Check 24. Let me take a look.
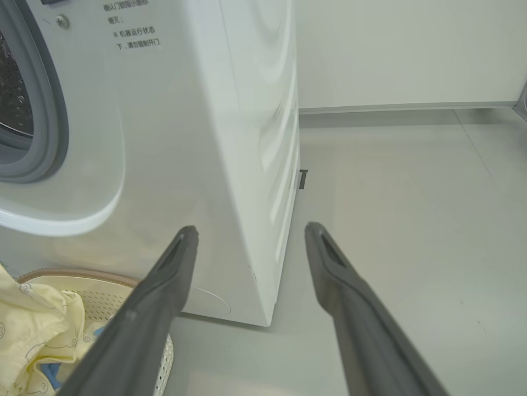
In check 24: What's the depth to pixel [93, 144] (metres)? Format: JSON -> {"estimate_m": 0.236}
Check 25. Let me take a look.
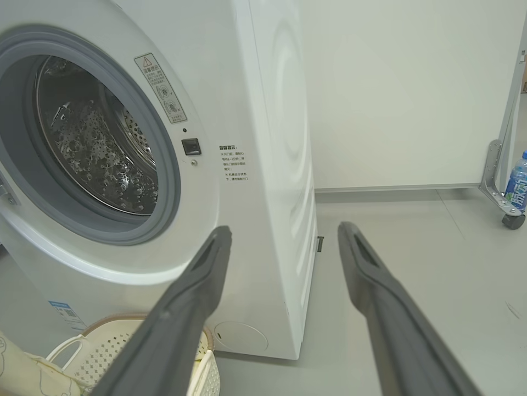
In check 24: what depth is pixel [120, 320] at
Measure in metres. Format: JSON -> {"estimate_m": 0.066}
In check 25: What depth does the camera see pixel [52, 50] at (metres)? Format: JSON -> {"estimate_m": 0.333}
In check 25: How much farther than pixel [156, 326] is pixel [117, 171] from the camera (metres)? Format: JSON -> {"estimate_m": 0.577}
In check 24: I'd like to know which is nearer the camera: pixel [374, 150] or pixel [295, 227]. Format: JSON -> {"estimate": "pixel [295, 227]"}
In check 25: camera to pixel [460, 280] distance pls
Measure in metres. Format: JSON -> {"estimate_m": 0.634}
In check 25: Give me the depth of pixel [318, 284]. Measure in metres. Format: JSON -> {"estimate_m": 0.712}
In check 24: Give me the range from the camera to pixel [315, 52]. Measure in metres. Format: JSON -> {"estimate_m": 0.700}
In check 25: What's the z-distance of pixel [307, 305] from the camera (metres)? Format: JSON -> {"estimate_m": 0.651}
